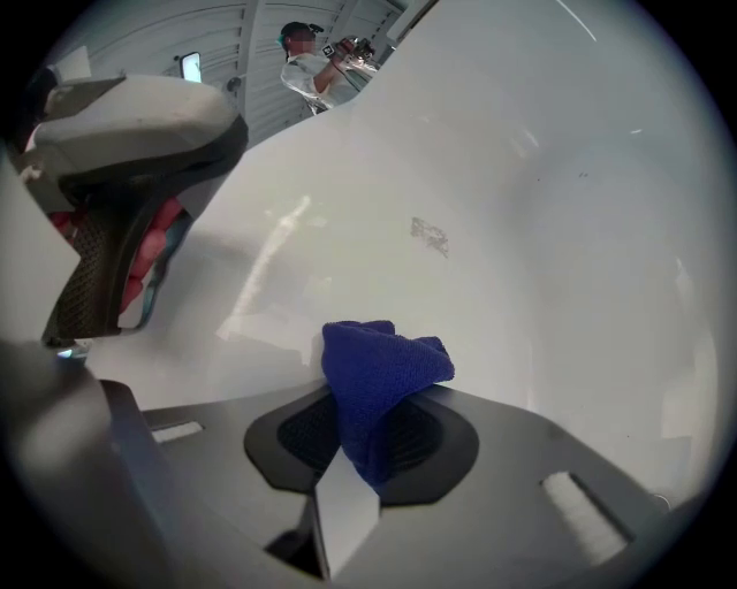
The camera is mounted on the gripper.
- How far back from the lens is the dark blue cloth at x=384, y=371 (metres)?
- 0.077 m
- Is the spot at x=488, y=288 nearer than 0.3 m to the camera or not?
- yes
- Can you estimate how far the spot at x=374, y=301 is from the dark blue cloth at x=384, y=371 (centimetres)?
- 7.5 cm
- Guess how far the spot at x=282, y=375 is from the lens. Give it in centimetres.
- 9.8 cm
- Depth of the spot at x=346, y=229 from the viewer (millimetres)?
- 162 mm
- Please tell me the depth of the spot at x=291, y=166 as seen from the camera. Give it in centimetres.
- 16.2 cm
